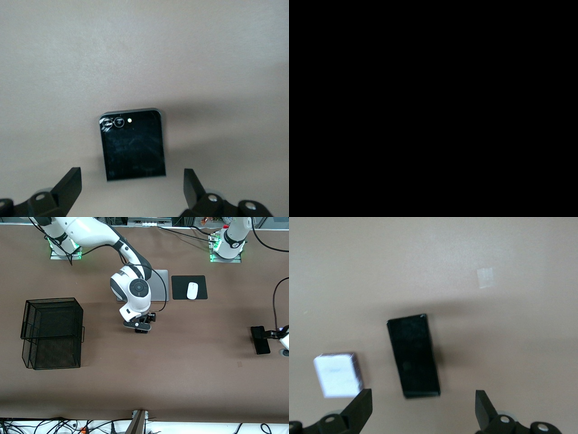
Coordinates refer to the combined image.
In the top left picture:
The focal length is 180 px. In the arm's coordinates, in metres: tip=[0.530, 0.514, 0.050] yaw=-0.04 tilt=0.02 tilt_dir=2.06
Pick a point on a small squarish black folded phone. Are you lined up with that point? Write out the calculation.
Small squarish black folded phone: at (133, 144)
Going straight down, the gripper lands at: (136, 155)
Gap right in the image ≈ -0.004 m
Gap up in the image ≈ 0.013 m
Image right, in the arm's axes = (cos(yaw), sin(yaw)) = (cos(-0.04), sin(-0.04)) = (0.999, -0.040)
Image up, in the arm's axes = (-sin(yaw), cos(yaw)) = (0.040, 0.999)
Move = gap right × image right + gap up × image up = -0.004 × (0.999, -0.040) + 0.013 × (0.040, 0.999) = (-0.003, 0.013) m
Target = tip + move = (0.530, 0.514) + (-0.003, 0.013) = (0.527, 0.527) m
Length of the move = √((-0.003)² + 0.013²) = 0.013 m
Lined up (within 0.02 m)? 0.013 < 0.02, so yes
